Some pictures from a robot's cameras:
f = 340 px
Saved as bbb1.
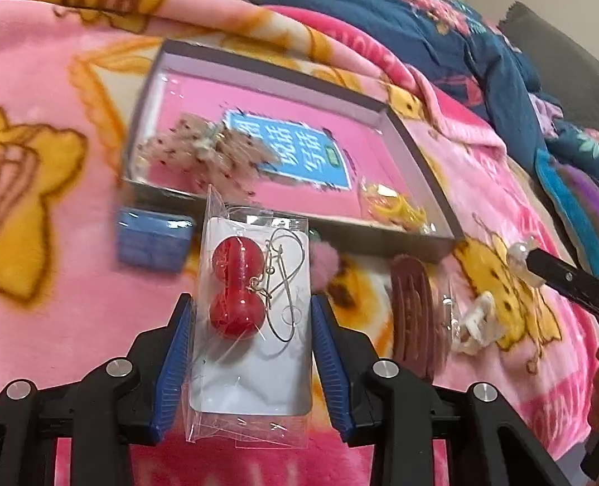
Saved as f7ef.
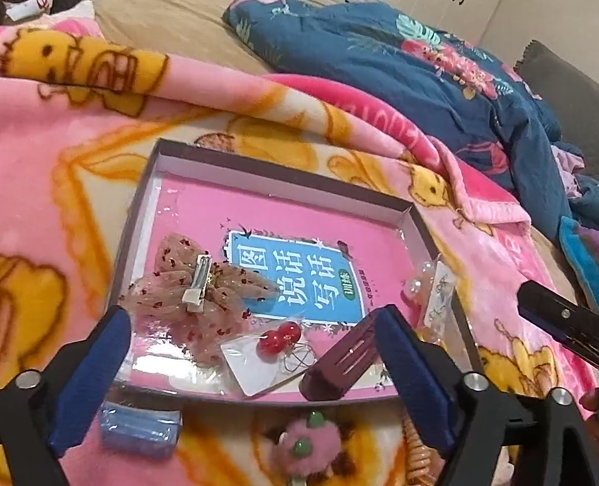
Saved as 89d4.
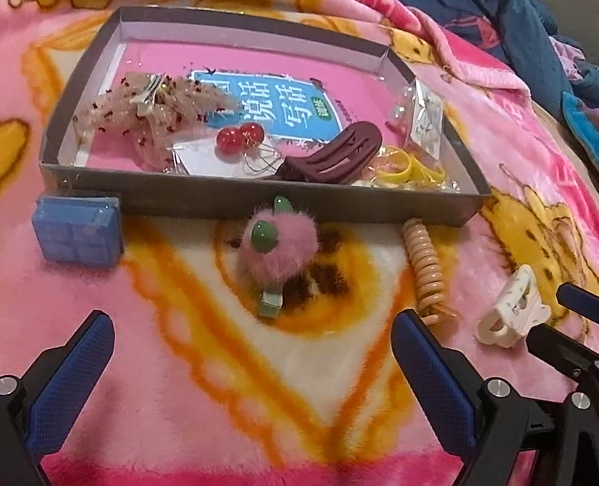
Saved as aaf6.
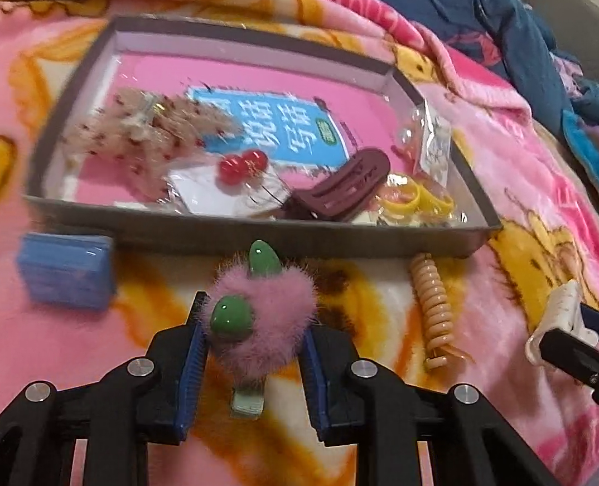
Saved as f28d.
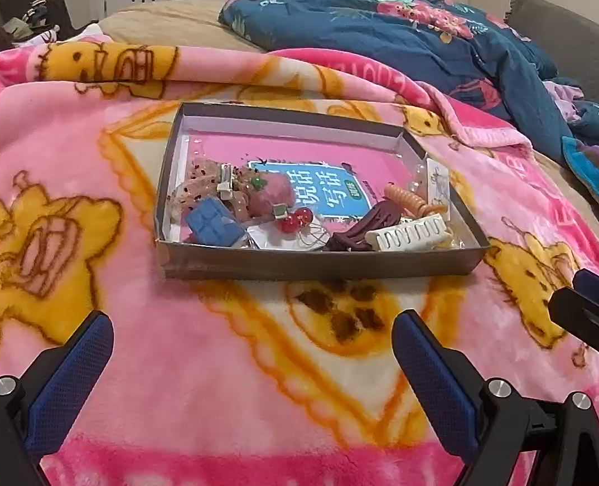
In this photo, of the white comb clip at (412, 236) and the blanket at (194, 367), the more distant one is the white comb clip.
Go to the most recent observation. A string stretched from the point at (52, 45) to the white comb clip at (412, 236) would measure 531 millimeters.
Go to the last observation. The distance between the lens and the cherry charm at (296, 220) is 286 millimeters.
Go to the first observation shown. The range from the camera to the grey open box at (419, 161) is 385 millimeters.
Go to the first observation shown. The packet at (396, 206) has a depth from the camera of 327 millimeters.
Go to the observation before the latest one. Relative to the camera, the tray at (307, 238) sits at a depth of 174 millimeters.
